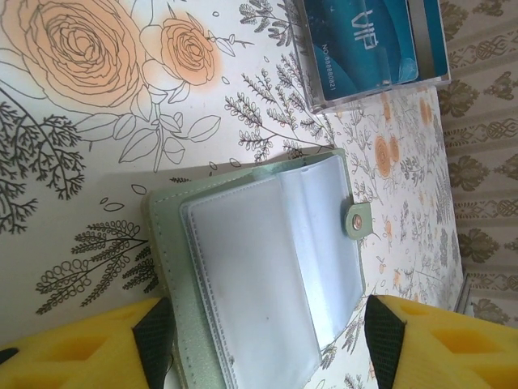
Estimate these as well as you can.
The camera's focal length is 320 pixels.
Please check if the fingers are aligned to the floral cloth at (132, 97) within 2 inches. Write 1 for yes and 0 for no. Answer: 0
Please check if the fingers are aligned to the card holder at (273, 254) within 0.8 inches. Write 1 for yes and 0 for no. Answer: 1
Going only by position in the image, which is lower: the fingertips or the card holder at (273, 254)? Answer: the fingertips
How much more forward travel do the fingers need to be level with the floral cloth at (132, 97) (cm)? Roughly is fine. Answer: 4 centimeters
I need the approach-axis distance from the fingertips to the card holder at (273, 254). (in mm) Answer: 39 millimeters
